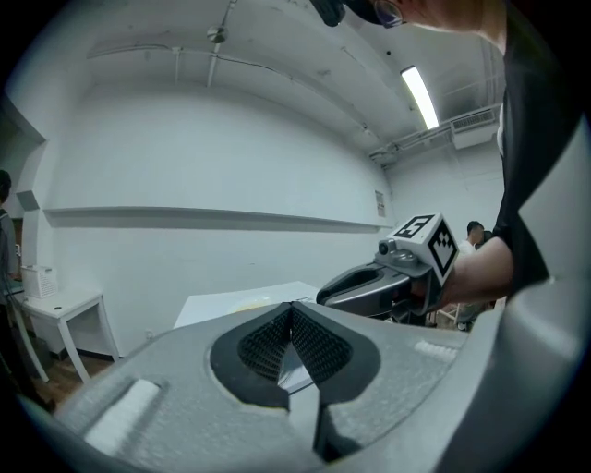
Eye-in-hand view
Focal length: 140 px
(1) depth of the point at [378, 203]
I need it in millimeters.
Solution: 2600 mm
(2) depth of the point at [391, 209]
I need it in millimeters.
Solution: 3019 mm
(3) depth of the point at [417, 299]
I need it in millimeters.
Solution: 129 mm
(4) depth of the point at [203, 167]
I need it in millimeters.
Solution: 1031 mm
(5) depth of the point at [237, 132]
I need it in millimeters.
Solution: 1206 mm
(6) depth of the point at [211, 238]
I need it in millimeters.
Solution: 1164 mm
